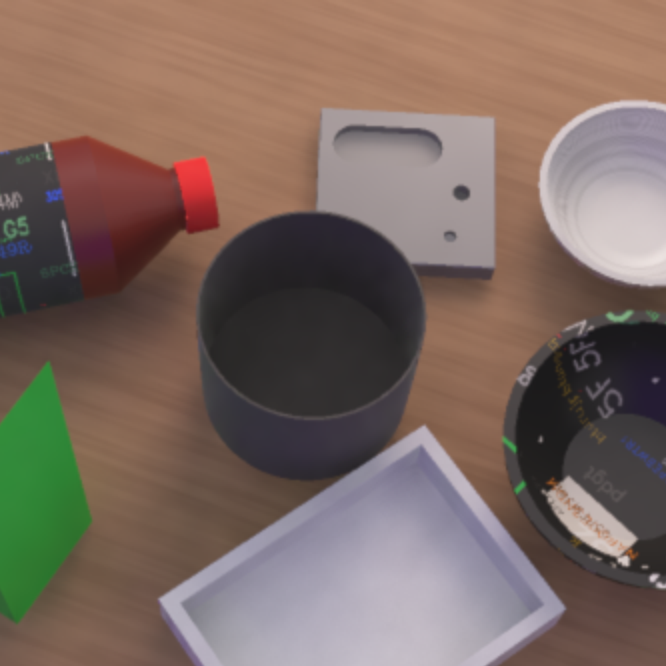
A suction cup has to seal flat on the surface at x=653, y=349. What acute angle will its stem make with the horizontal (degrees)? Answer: Approximately 30°.
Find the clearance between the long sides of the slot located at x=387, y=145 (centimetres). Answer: Approximately 1.9 cm.
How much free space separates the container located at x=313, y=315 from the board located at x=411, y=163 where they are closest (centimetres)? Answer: Approximately 1.0 cm.
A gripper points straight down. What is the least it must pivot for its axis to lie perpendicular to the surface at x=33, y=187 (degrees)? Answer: Approximately 1°.
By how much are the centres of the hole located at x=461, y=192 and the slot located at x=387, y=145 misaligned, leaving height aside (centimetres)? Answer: Approximately 3.8 cm.
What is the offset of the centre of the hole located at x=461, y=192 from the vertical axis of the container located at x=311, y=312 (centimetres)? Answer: Approximately 10.8 cm.
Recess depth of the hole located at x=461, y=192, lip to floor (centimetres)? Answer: Approximately 0.6 cm.
